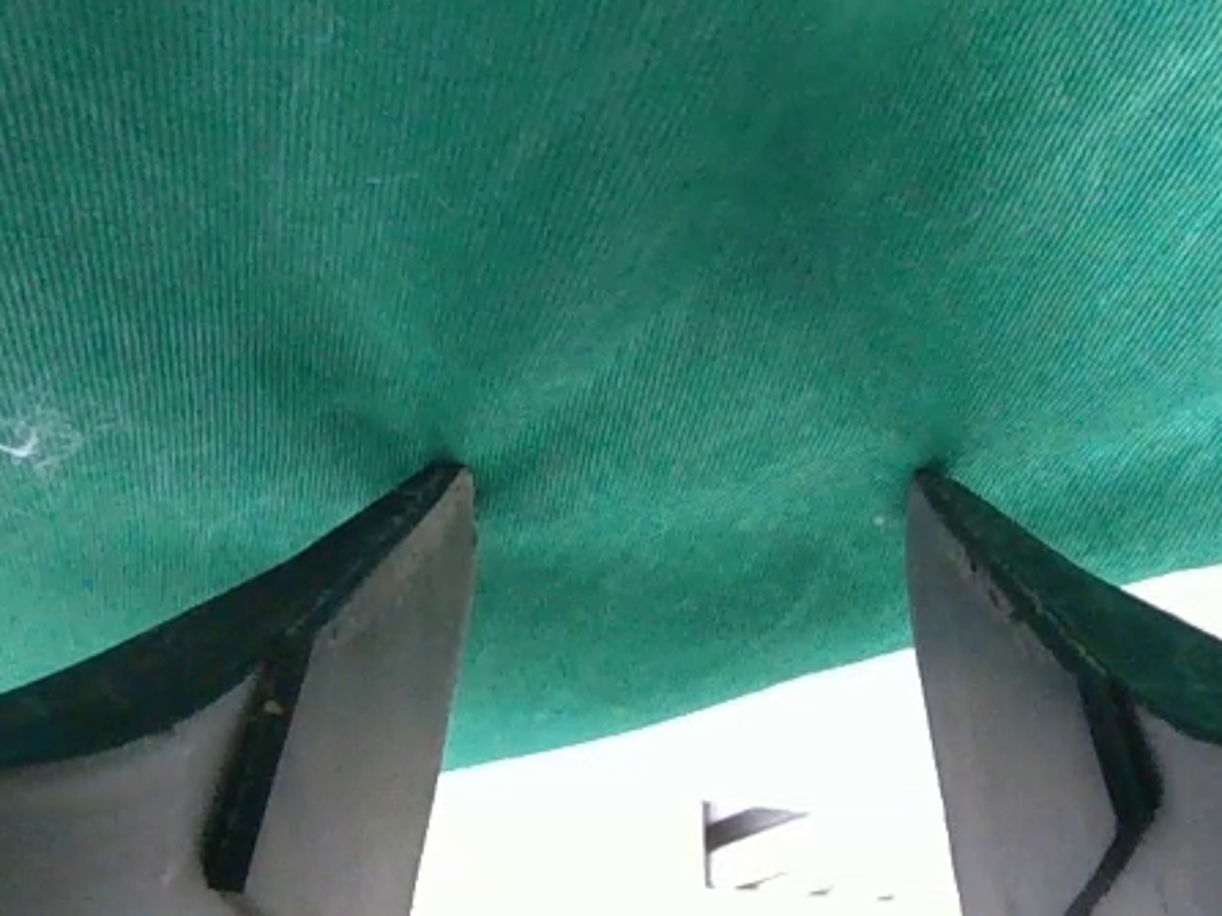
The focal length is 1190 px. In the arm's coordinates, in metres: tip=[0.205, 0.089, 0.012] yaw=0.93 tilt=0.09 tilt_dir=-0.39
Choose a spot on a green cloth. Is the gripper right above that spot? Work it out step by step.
Green cloth: pixel (701, 99)
Where the gripper would land: (684, 482)
Error right in the image ~ 0.003 m
Error up in the image ~ 0.057 m
Image right, in the arm's axes = (cos(yaw), sin(yaw)) = (cos(0.93), sin(0.93)) = (0.598, 0.802)
Image up, in the arm's axes = (-sin(yaw), cos(yaw)) = (-0.802, 0.598)
Move = error right * image right + error up * image up = 0.003 * (0.598, 0.802) + 0.057 * (-0.802, 0.598) = (-0.044, 0.036) m
New position = tip + move = (0.205, 0.089) + (-0.044, 0.036) = (0.161, 0.125) m
Distance to move = sqrt((-0.044)**2 + 0.036**2) = 0.057 m
Lined up (within 0.02 m)? 0.057 >= 0.02, so no
